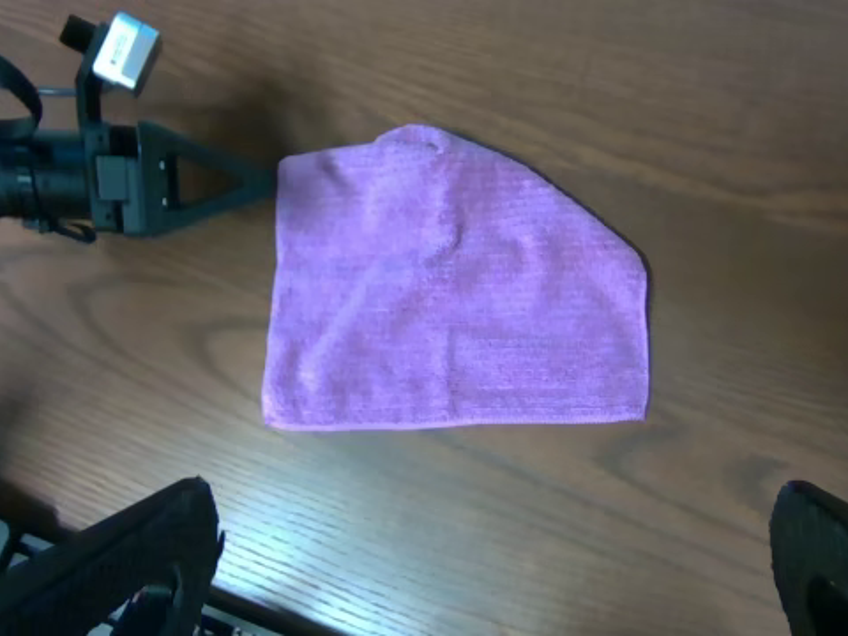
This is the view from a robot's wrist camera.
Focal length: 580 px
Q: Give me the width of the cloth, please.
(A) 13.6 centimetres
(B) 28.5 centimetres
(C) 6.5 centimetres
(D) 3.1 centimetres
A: (B) 28.5 centimetres
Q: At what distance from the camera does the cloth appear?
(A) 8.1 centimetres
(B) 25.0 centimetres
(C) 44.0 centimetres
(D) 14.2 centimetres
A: (C) 44.0 centimetres
